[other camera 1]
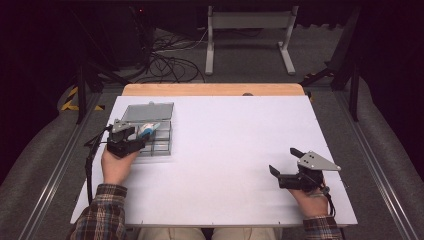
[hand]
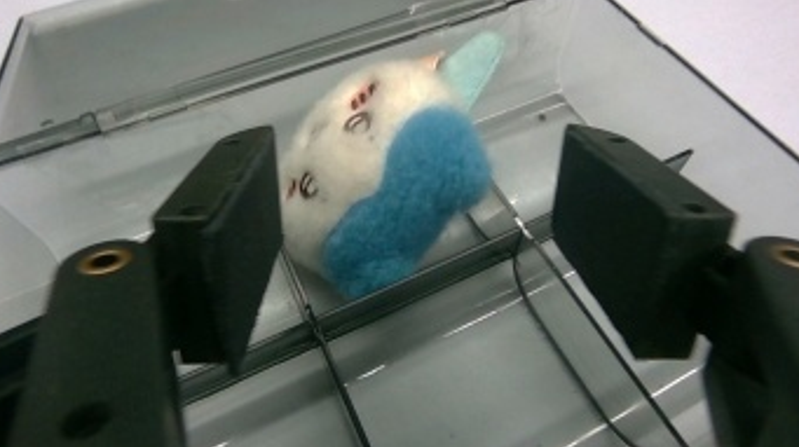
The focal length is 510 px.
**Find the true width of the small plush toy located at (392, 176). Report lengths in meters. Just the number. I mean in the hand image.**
0.047

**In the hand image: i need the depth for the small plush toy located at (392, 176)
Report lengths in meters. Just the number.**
0.122

